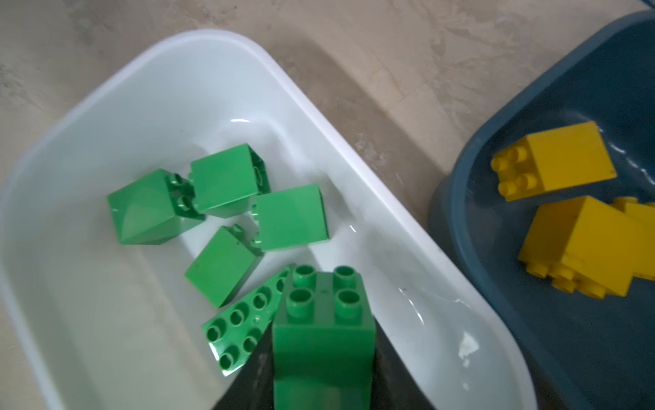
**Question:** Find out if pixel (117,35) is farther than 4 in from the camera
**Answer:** Yes.

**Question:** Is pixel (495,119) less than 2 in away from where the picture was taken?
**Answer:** No.

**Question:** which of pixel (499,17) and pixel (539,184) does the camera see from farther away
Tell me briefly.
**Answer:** Looks like pixel (499,17).

